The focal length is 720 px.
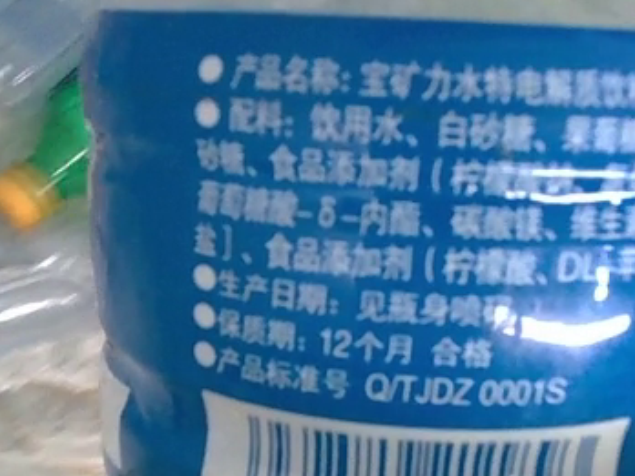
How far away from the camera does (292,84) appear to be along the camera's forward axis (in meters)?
0.05

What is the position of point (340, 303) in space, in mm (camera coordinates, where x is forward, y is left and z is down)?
(54, -2, 5)

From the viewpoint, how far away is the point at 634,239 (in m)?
0.05

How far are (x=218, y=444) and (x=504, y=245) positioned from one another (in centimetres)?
2.9

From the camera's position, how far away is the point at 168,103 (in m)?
0.06

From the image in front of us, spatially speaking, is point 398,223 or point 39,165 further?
point 39,165

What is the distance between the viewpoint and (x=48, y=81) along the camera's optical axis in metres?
0.36

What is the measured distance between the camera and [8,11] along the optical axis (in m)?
0.35

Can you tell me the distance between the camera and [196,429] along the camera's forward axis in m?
0.06

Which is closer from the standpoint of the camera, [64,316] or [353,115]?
[353,115]

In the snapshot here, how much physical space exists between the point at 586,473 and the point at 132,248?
43 millimetres

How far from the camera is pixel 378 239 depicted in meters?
0.05

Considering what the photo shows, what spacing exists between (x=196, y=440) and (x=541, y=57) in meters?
0.04

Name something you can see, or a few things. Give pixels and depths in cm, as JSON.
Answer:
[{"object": "blue-labelled bottle", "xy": [435, 312], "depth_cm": 5.3}]

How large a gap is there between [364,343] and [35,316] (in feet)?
1.15

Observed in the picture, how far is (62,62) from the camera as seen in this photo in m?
0.36

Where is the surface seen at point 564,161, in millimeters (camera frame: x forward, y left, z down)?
(51, -18, -6)
